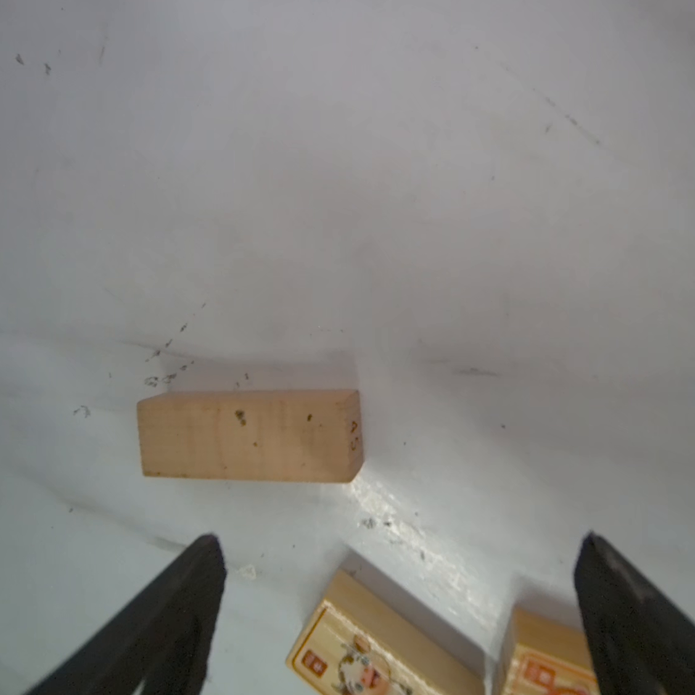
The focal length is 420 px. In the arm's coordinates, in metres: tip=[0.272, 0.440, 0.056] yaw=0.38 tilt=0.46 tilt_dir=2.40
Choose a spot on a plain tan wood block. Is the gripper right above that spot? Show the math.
Plain tan wood block: at (240, 436)
Where the gripper would land: (420, 479)
Gap right in the image: about -0.057 m
Gap up in the image: about 0.014 m
Image right, in the arm's axes = (cos(yaw), sin(yaw)) = (cos(0.38), sin(0.38)) = (0.929, 0.371)
Image up, in the arm's axes = (-sin(yaw), cos(yaw)) = (-0.371, 0.929)
Move = gap right * image right + gap up * image up = -0.057 * (0.929, 0.371) + 0.014 * (-0.371, 0.929) = (-0.058, -0.008) m
Target = tip + move = (0.272, 0.440) + (-0.058, -0.008) = (0.214, 0.432) m
Distance to move = sqrt((-0.058)^2 + (-0.008)^2) = 0.059 m
Lined up (within 0.02 m)? 0.059 >= 0.02, so no
